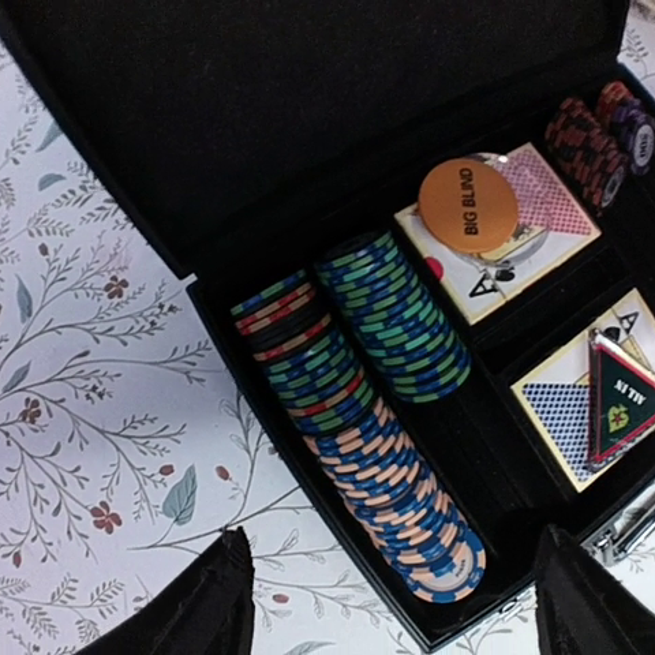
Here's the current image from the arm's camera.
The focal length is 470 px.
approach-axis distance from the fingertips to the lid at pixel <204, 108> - 110 millimetres
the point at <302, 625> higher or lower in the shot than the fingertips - lower
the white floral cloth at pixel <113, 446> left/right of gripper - left
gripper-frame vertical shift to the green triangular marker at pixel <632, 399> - down 38 millimetres
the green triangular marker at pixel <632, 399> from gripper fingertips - 166 millimetres
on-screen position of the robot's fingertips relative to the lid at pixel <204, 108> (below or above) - below
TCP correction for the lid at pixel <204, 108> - left 72 millimetres, then up 93 millimetres
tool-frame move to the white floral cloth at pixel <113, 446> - left 149 millimetres, then down 64 millimetres, then forward 99 millimetres
